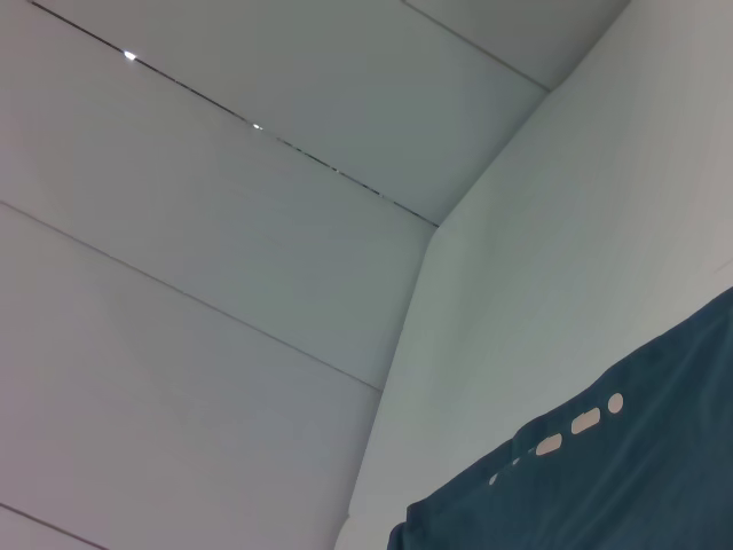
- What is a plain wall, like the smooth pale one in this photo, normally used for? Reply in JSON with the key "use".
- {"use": "enclosing or dividing a space"}
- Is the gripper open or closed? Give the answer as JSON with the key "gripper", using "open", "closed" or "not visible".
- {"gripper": "not visible"}
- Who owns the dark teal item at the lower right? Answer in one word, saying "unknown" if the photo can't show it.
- Unknown
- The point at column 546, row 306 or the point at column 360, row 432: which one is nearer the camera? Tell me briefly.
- Should be the point at column 546, row 306.
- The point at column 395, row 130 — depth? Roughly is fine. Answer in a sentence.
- I'd estimate 123 cm.
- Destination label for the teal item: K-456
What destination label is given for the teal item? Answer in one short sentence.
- The destination label for the teal item is K-456.
